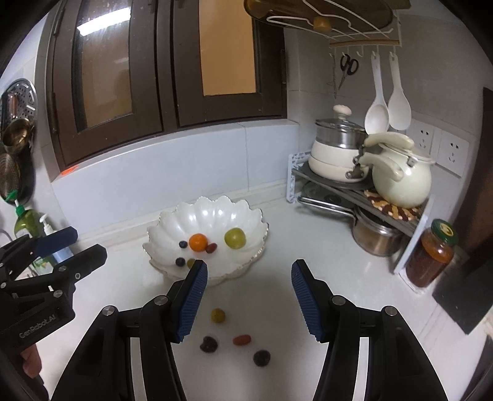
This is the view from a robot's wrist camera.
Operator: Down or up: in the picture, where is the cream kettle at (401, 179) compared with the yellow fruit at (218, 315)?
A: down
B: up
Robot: B
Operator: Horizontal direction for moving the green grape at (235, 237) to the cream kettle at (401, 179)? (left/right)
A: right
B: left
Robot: A
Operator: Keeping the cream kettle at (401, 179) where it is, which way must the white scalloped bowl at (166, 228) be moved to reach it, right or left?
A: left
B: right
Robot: B
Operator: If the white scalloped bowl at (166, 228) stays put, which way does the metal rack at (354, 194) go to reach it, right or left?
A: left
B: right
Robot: A
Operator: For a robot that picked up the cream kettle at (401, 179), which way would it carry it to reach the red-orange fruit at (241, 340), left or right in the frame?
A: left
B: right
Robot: A
